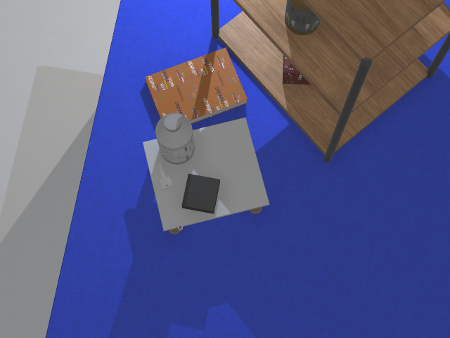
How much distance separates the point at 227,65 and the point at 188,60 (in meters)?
0.09

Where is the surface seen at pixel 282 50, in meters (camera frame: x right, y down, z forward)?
(0.105, -0.217, 1.534)

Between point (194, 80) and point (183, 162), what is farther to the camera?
point (194, 80)

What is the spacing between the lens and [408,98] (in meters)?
1.78

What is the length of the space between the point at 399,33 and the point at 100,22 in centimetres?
175.4

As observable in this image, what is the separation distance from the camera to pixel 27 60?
2.82 metres

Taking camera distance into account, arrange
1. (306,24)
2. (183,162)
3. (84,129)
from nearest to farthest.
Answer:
(306,24) < (183,162) < (84,129)

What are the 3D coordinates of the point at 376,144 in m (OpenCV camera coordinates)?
(0.318, -0.051, 1.757)

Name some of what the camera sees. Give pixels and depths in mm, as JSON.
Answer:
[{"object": "box", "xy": [200, 193], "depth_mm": 1623}]

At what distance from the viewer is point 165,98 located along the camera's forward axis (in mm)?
1759

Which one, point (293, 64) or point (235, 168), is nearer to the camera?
point (293, 64)

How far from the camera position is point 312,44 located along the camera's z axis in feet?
5.03

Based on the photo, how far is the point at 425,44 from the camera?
1533 millimetres

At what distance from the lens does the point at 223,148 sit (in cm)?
167.0

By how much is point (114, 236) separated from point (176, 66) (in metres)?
0.38

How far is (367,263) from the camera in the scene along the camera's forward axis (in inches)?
66.50

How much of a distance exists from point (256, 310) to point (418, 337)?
0.32m

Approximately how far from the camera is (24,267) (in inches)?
103.51
